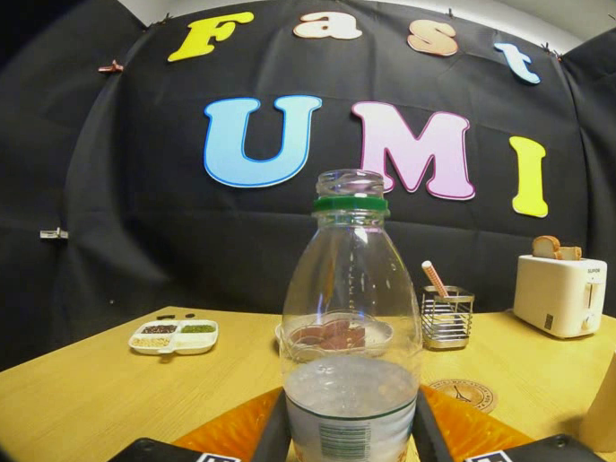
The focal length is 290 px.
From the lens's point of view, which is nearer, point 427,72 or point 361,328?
point 361,328

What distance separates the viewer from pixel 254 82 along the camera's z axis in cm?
71.7

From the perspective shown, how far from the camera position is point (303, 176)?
68.3 centimetres

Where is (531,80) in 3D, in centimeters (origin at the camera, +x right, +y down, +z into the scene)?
(83.1, -75.8, 77.3)

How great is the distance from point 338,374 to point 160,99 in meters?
0.934

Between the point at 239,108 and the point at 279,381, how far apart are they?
0.714 metres

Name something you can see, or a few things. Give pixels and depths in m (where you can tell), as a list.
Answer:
- round brown coaster (463,394)
- white toaster (561,293): 0.361 m
- wire holder (447,318)
- white divided tray (175,338): 0.401 m
- wooden table (73,399)
- clear plastic bottle (350,355)

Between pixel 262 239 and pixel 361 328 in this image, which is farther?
pixel 262 239

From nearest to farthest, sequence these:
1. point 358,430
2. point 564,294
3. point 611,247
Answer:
1. point 358,430
2. point 564,294
3. point 611,247

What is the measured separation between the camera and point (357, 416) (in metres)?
0.087

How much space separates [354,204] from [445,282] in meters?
0.657

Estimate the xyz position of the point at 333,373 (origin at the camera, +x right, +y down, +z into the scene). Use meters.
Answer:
(0.007, 0.059, 0.094)

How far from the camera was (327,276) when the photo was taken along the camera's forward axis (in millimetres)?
106

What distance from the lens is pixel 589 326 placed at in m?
0.319

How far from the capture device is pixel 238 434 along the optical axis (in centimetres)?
8.4

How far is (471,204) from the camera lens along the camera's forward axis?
692 mm

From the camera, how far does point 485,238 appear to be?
0.679m

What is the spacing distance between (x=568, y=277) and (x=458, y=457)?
1.629 feet
